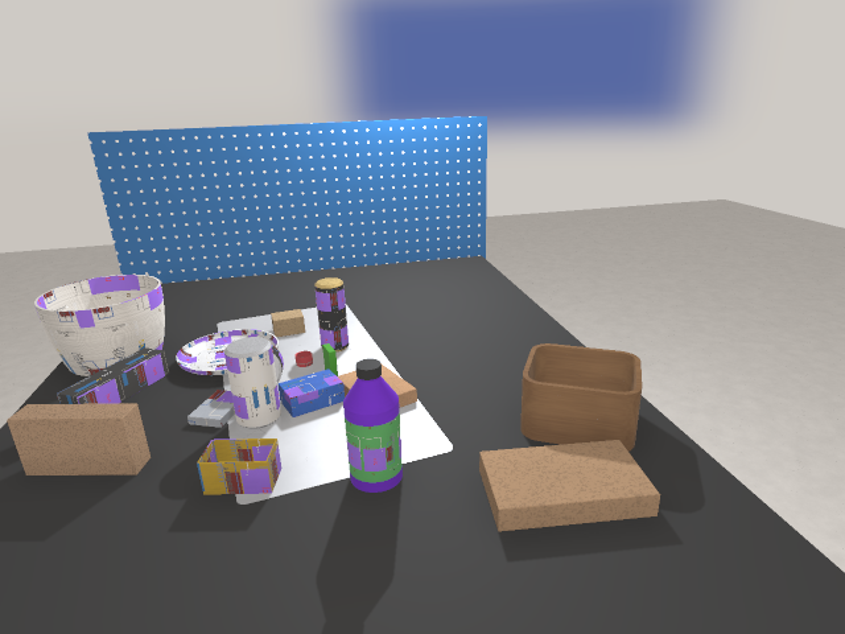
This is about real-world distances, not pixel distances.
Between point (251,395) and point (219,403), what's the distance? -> Roughly 10.0 centimetres.
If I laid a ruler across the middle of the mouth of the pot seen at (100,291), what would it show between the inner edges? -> Roughly 19.7 centimetres.
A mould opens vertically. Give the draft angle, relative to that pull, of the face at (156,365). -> Roughly 1 degree.
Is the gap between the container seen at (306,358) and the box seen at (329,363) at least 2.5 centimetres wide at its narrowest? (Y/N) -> Y.
